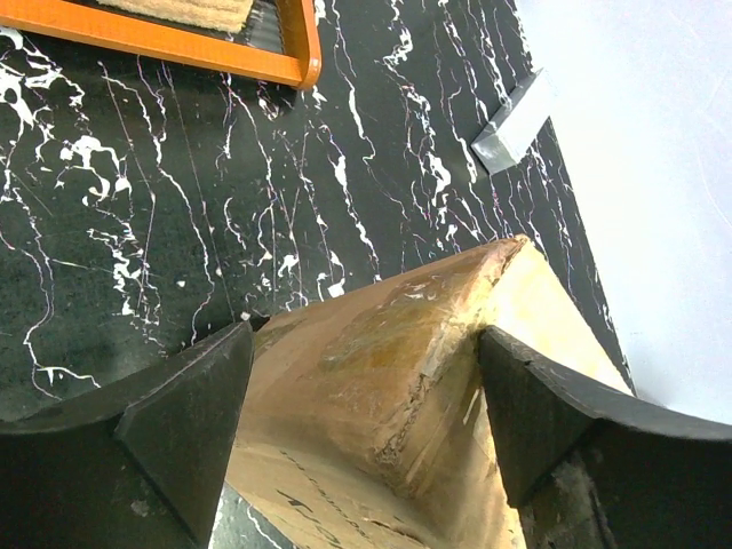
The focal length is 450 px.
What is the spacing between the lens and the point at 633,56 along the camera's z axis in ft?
1.947

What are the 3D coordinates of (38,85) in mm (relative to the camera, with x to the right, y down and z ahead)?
(-202, -119, 270)

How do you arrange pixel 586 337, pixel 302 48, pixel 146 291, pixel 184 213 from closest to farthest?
pixel 586 337, pixel 146 291, pixel 184 213, pixel 302 48

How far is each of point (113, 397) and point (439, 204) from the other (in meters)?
0.406

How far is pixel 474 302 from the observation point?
142mm

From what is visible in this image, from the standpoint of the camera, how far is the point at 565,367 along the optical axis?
0.106 m

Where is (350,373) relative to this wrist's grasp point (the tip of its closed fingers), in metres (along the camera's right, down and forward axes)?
(-0.004, 0.013, 0.002)

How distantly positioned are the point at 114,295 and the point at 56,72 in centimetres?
14.6

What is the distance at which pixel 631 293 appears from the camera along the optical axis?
2.117ft

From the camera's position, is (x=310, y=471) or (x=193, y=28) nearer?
(x=310, y=471)

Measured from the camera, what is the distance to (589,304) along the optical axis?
1.942 ft

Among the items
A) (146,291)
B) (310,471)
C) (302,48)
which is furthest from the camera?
(302,48)

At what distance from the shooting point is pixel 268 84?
366mm

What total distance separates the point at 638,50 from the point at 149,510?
733 millimetres

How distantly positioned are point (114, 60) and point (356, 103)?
0.201 metres

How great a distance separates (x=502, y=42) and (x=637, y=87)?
19.3cm

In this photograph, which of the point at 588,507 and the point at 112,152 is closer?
the point at 588,507

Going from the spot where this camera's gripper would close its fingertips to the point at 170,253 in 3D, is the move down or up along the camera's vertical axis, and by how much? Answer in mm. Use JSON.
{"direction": "up", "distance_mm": 36}

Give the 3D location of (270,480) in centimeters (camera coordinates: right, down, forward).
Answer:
(-4.5, 9.3, 20.4)

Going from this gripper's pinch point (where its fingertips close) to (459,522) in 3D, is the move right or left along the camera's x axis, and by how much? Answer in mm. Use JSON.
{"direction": "right", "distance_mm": 27}

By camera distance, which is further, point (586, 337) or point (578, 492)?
point (586, 337)

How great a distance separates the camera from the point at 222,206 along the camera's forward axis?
324mm

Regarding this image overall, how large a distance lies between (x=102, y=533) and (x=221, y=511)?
9.67 inches

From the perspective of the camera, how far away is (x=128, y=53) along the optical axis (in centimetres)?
30.5

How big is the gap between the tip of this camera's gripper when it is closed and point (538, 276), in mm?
69

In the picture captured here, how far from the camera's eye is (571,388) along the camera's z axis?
0.091 meters

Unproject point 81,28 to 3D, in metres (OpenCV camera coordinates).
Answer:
(-0.173, -0.152, 0.267)
